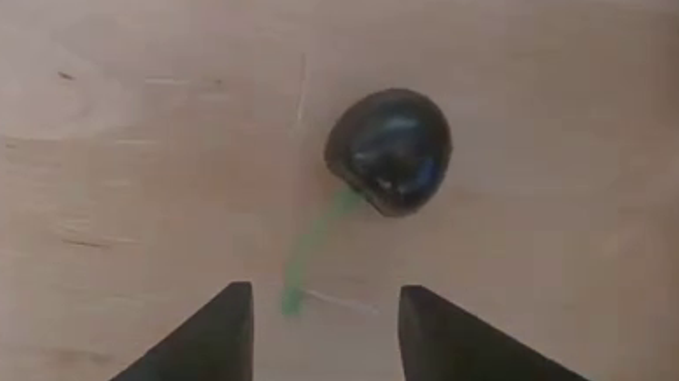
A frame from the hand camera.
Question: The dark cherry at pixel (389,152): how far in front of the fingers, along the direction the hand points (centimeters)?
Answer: 1.6 cm more.

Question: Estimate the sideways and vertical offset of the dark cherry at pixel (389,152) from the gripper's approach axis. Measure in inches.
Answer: Shift 0.5 in right and 1.0 in up.

